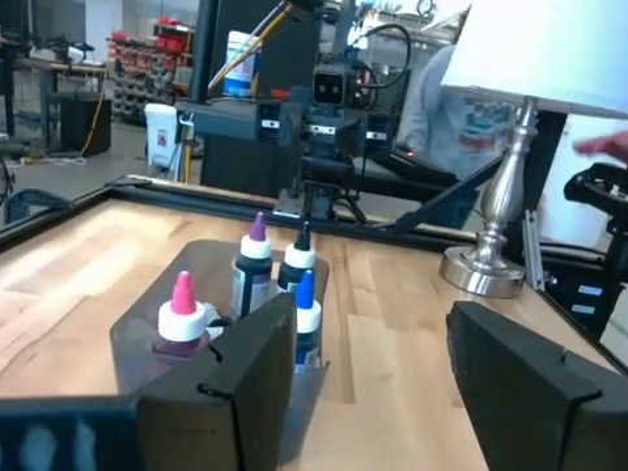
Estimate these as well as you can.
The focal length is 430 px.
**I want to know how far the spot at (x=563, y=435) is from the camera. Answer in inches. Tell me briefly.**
Its depth is about 2.4 inches.

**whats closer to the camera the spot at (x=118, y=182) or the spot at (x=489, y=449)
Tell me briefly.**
It looks like the spot at (x=489, y=449) is nearer.

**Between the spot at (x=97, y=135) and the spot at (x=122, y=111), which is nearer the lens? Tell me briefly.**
That's the spot at (x=97, y=135).

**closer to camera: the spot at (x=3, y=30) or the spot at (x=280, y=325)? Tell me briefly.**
The spot at (x=280, y=325) is closer.

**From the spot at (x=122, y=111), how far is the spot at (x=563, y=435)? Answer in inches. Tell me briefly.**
Roughly 189.0 inches.

